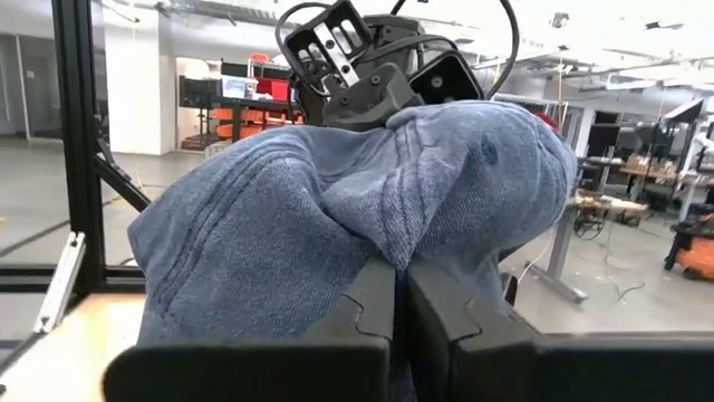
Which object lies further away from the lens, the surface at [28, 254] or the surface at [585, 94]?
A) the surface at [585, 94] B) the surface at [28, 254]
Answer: A
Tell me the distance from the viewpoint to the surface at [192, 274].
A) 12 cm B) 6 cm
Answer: A
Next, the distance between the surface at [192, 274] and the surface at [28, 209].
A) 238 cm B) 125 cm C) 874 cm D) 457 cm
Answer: D
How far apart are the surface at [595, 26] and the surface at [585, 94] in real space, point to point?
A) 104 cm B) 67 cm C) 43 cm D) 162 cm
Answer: A
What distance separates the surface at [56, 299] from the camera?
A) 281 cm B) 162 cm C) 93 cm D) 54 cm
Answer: D
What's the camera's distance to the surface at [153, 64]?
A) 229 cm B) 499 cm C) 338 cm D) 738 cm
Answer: B
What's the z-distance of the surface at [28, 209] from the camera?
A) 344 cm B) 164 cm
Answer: A
